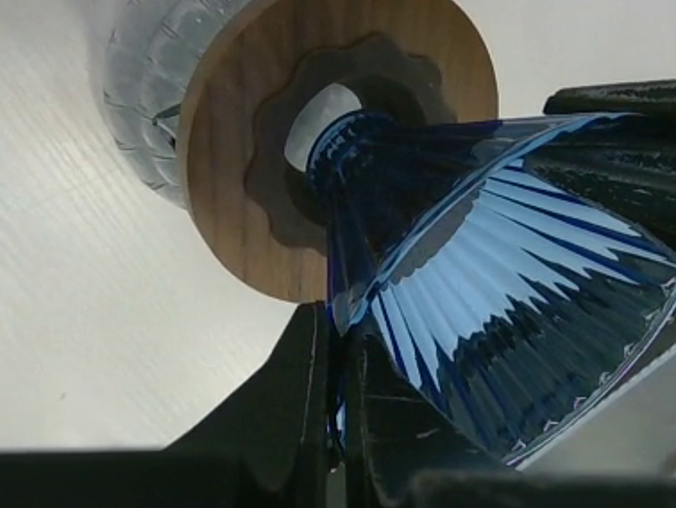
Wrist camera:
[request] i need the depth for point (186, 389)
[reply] Its depth is about 34.9 cm.
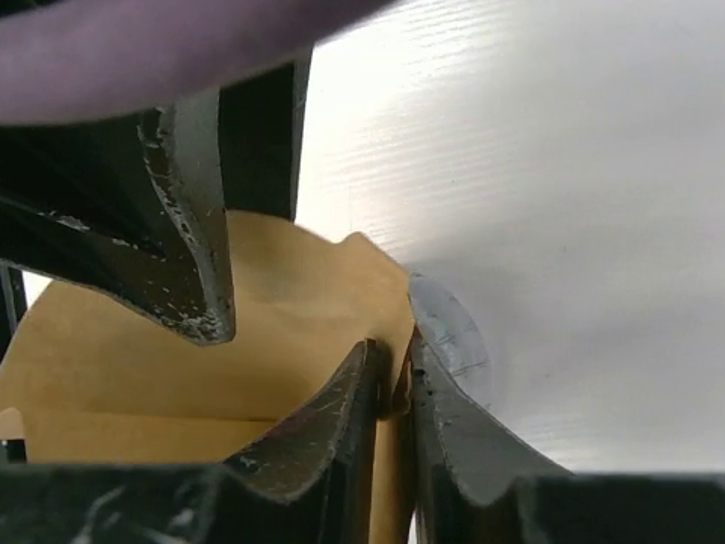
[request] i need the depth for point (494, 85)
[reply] Its depth is about 28.2 cm.
